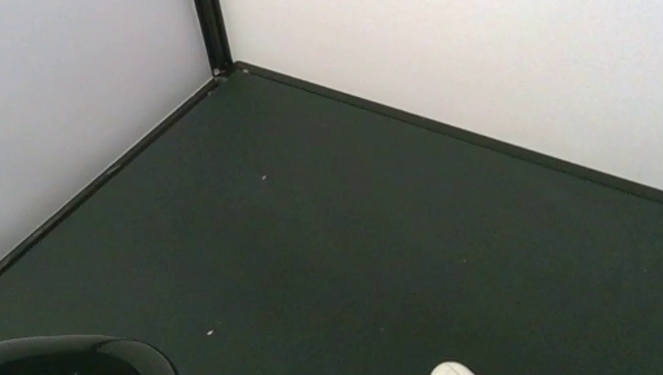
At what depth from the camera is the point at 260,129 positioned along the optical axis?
791mm

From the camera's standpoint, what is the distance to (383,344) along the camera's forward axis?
552 millimetres

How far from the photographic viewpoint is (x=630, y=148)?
0.668m

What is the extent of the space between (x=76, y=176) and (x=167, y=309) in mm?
303

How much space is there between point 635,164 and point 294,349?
44.5 centimetres

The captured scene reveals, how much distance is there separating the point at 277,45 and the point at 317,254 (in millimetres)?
377

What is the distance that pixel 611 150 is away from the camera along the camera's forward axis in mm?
682

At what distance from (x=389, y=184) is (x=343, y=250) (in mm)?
115

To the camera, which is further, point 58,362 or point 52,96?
point 52,96

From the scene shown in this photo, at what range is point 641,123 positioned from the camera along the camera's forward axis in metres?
0.640

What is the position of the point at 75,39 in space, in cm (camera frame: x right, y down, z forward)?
(-33.5, -19.4, 69.7)

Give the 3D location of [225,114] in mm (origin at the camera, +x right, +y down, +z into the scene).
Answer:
(-159, -109, 822)

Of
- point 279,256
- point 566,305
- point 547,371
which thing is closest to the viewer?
point 547,371

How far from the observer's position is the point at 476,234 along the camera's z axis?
25.21 inches

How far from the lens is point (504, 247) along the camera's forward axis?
625 millimetres

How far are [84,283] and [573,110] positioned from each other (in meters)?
0.599

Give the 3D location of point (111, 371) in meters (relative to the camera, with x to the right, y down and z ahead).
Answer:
(-0.046, 0.038, 0.113)

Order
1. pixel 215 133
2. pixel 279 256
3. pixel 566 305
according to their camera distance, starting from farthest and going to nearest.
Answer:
pixel 215 133 > pixel 279 256 > pixel 566 305

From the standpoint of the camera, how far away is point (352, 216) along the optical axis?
66.9 cm

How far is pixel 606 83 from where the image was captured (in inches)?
24.83

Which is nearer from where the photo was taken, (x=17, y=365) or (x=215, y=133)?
(x=17, y=365)

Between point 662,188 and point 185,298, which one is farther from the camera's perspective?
point 662,188

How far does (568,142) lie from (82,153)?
64.6 cm
